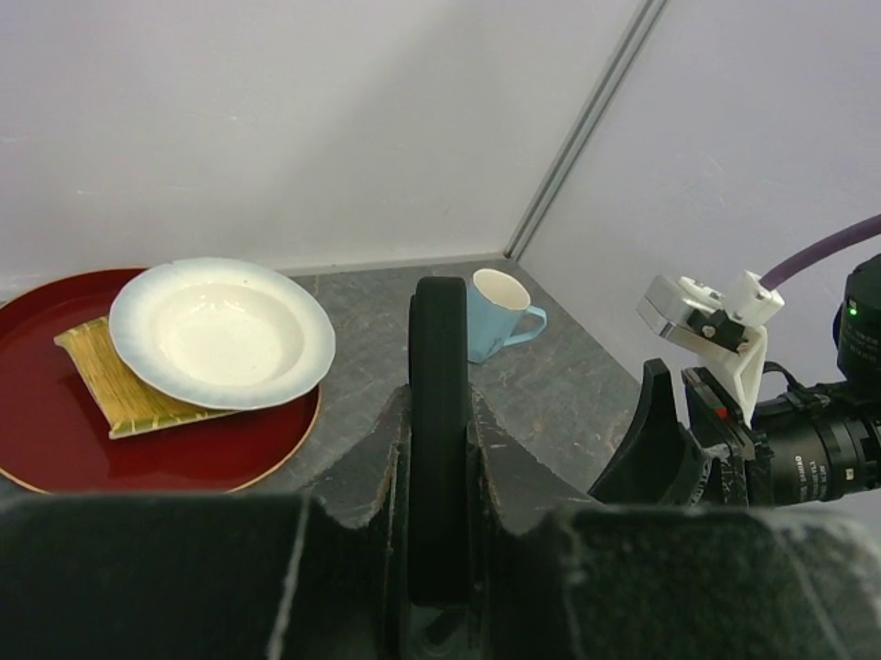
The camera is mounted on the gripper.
The breadth of the white plate is about 206 millimetres.
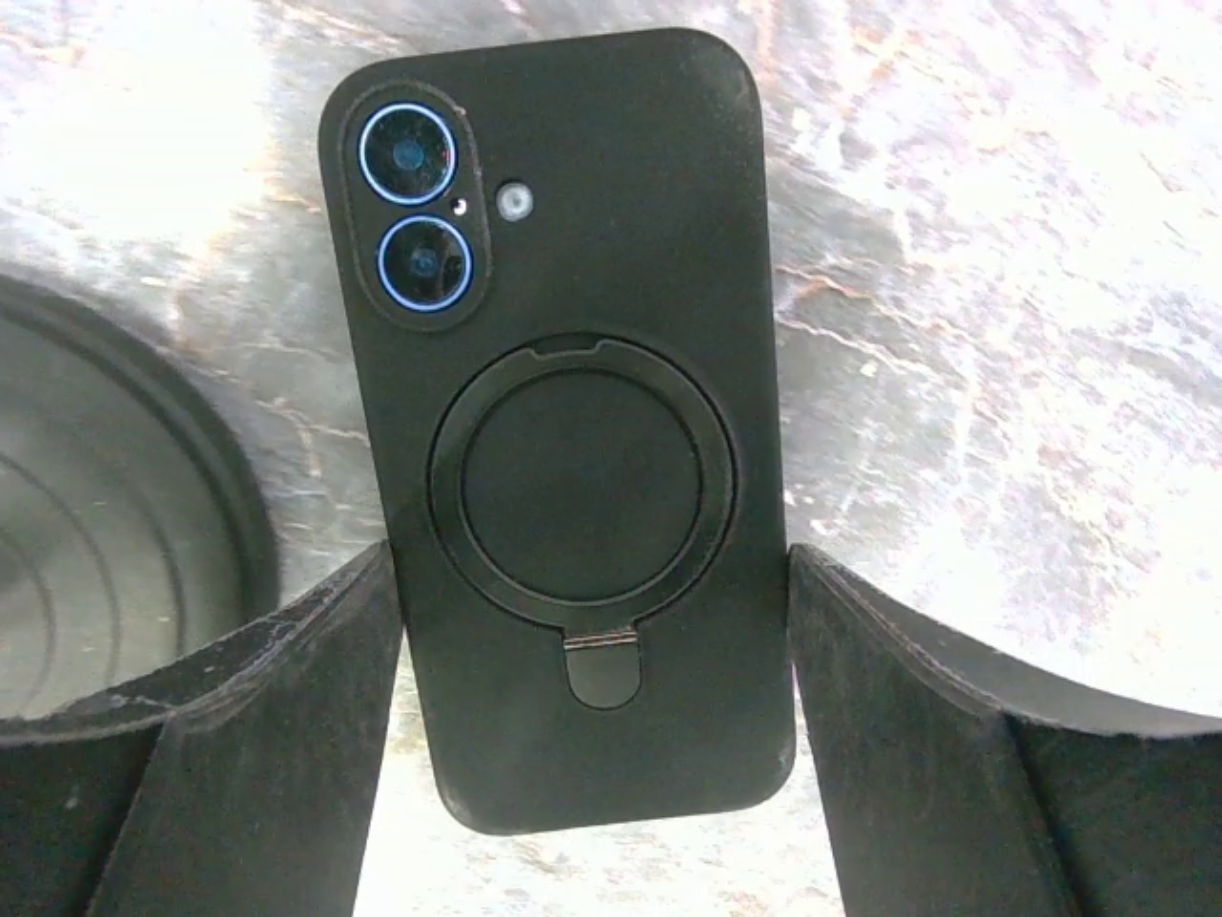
The breadth of the thin black smartphone is about 75 millimetres.
